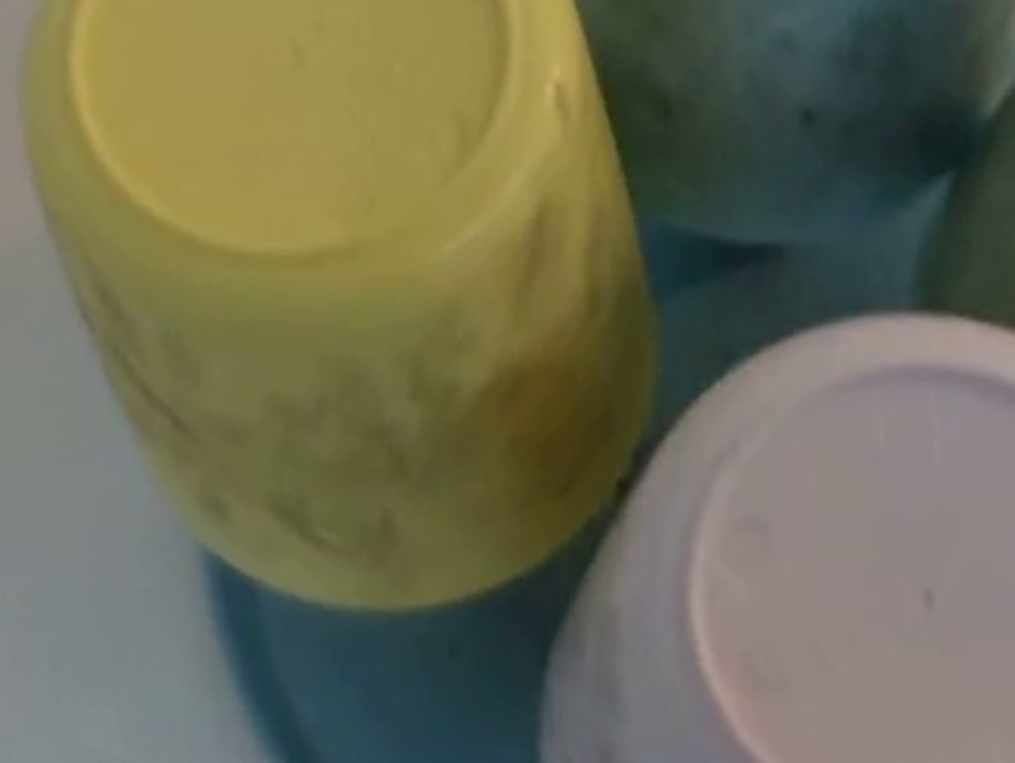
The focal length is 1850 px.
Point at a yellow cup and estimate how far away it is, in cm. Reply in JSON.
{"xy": [330, 216], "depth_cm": 18.1}
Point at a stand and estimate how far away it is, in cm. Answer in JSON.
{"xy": [376, 736], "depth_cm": 33.2}
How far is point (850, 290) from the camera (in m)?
0.349
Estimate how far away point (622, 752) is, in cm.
19.0
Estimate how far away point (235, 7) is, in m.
0.186
